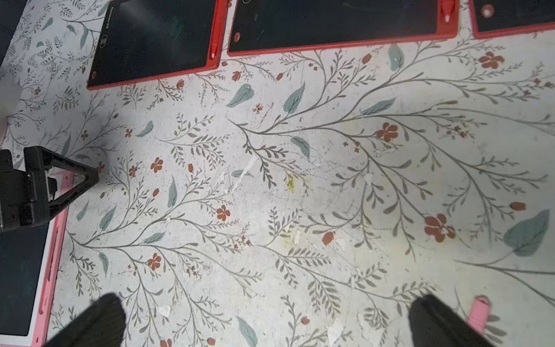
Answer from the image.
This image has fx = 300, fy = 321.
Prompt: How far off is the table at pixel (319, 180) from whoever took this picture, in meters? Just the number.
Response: 0.256

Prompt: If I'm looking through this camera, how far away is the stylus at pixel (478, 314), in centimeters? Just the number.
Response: 19.9

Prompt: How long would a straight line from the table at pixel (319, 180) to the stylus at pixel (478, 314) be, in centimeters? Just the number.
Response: 13.2

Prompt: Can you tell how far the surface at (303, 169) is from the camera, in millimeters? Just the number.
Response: 263

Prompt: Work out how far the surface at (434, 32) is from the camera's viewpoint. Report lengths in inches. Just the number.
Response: 9.3

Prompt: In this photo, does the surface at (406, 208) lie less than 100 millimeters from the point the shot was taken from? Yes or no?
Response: no

